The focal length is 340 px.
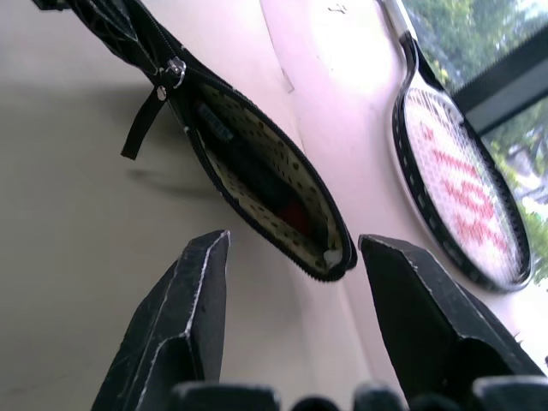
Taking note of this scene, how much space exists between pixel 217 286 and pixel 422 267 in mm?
46

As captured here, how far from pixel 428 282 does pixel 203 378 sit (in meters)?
0.048

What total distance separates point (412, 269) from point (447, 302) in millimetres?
10

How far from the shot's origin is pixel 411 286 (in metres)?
0.071

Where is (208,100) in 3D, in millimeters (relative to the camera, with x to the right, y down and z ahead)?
(-34, -58, 185)

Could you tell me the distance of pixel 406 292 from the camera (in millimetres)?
73

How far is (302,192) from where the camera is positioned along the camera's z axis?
0.629 feet

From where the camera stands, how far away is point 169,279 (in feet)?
0.230

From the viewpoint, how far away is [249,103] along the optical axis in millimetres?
175

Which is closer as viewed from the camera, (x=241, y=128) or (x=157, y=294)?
(x=157, y=294)

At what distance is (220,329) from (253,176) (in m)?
0.127

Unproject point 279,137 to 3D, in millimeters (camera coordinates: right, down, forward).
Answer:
(5, -35, 174)

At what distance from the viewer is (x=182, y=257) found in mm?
76

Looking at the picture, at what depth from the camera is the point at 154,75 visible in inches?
7.09

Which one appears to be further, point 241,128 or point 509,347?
point 241,128

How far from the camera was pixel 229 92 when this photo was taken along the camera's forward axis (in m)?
0.175

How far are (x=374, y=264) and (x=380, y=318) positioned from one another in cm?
1.4

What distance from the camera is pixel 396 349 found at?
0.259ft

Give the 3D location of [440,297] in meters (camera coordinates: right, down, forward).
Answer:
(0.033, 0.018, 0.065)

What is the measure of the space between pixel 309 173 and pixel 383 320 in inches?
4.00
